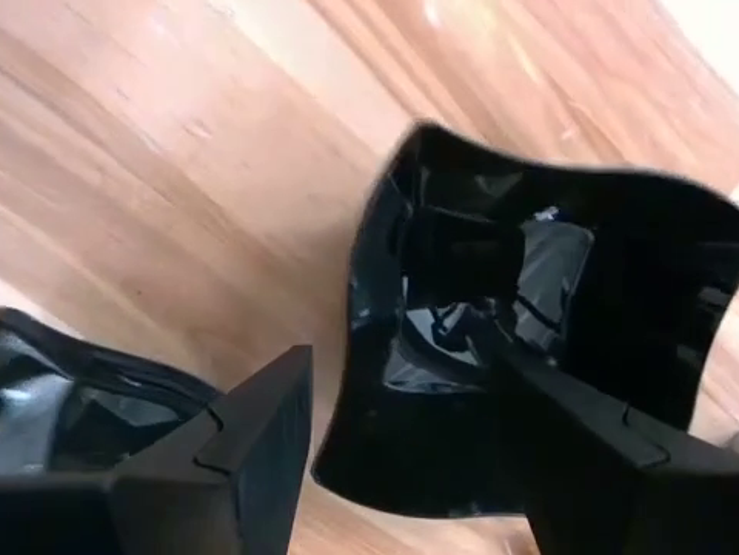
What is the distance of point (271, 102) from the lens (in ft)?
0.402

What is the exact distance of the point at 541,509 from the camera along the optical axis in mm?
82

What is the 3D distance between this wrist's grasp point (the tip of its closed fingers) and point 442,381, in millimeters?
32

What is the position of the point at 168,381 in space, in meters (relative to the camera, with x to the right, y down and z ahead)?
(-0.056, 0.029, 0.136)

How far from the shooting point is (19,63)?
113mm

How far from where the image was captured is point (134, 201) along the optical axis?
12.5cm

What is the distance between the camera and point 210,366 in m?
0.139

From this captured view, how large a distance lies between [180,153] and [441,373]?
0.089 meters

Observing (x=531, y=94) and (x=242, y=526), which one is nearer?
(x=242, y=526)

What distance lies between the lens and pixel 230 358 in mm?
139

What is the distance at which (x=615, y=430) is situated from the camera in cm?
6.7

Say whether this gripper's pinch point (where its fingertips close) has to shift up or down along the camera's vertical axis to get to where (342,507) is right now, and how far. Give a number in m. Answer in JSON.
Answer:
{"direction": "down", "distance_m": 0.054}

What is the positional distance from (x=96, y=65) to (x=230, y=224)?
0.157 ft

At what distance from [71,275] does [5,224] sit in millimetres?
20

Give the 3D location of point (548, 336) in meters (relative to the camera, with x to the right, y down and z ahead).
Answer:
(0.051, 0.017, 0.142)

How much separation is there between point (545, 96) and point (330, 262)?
2.81 inches

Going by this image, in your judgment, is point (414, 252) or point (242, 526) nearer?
point (242, 526)

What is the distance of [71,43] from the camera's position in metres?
0.114

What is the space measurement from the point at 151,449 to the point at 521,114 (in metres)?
0.116

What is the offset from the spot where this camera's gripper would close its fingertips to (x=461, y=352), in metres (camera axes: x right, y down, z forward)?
(0.017, 0.002, 0.029)

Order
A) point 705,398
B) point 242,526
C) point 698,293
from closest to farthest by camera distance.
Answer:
1. point 242,526
2. point 698,293
3. point 705,398

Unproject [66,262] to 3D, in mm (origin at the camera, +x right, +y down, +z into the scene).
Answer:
(-78, -4, 126)

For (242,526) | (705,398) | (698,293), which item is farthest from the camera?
(705,398)

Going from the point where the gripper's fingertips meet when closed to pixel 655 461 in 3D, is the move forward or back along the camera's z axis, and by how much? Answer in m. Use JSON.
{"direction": "back", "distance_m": 0.051}

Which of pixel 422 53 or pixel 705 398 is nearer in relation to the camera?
pixel 422 53

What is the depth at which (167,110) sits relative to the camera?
0.394 ft
